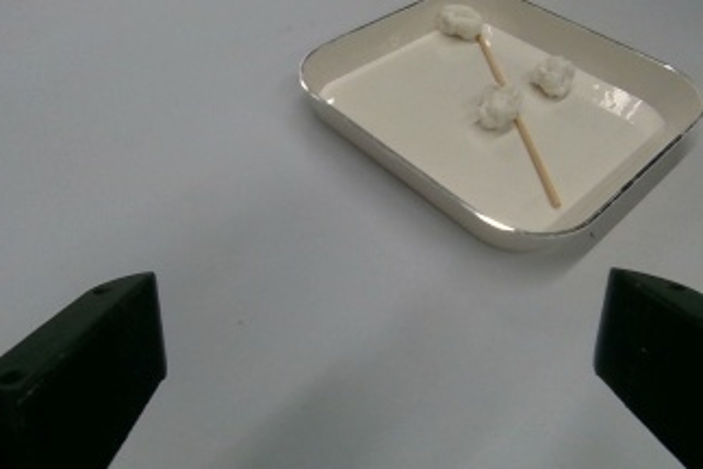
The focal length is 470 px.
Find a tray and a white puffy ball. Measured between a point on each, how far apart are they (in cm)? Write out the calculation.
Tray: pixel (395, 79), depth ≈ 24.7 cm
White puffy ball: pixel (554, 70), depth ≈ 23.2 cm
Gap across the image ≈ 7.7 cm
Depth gap = 24.7 − 23.2 = 1.5 cm
Straight-line distance = √(gap across the image² + depth gap²) = √(7.7² + 1.5²) = 7.8 cm
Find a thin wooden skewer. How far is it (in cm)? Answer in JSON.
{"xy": [480, 40], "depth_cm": 26.8}
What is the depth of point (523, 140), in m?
0.219
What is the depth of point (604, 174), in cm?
20.8
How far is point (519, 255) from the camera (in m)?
0.183
